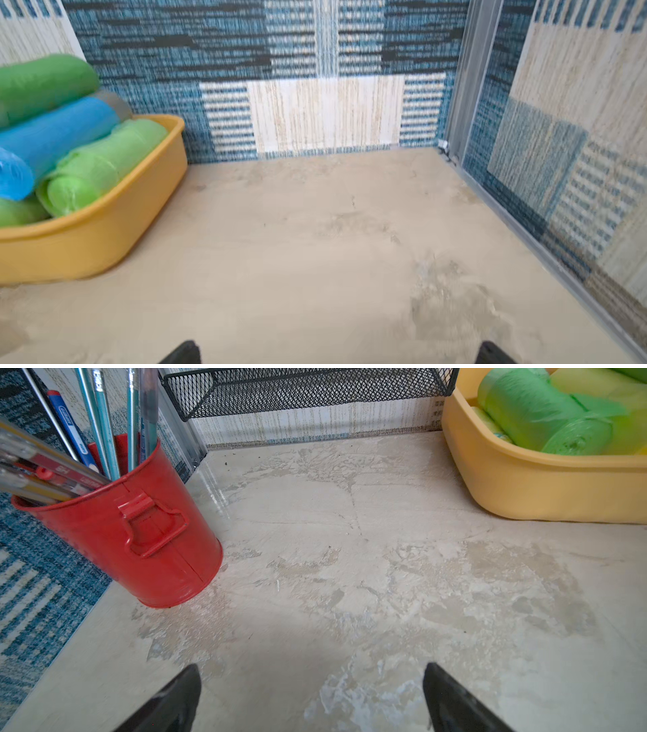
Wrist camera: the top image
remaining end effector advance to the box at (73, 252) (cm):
12.3
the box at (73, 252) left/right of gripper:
left
